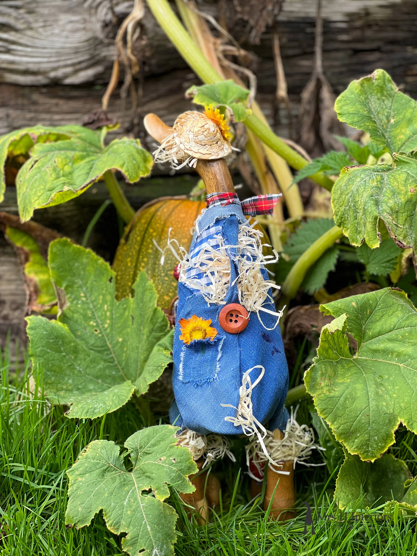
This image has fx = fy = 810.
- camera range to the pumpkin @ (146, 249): 869 mm
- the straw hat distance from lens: 698 mm
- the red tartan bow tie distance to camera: 719 mm
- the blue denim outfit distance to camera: 670 mm
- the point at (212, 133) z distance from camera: 700 mm
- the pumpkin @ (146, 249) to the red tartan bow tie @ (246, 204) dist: 183 mm
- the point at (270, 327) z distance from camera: 703 mm
